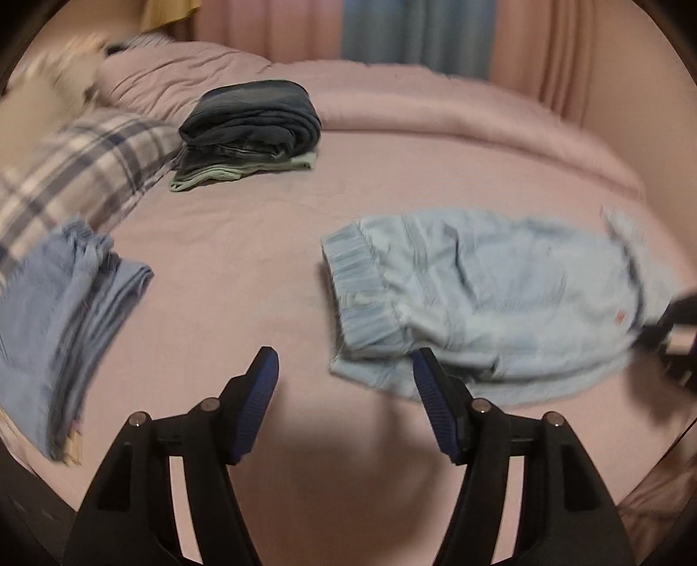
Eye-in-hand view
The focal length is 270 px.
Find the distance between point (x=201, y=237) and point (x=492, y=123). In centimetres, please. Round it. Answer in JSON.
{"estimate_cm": 57}
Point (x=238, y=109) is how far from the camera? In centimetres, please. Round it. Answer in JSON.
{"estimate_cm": 25}
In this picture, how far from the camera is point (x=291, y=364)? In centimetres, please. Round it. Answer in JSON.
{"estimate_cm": 15}
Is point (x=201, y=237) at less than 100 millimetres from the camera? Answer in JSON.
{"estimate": false}
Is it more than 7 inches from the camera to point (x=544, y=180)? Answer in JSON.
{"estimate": true}
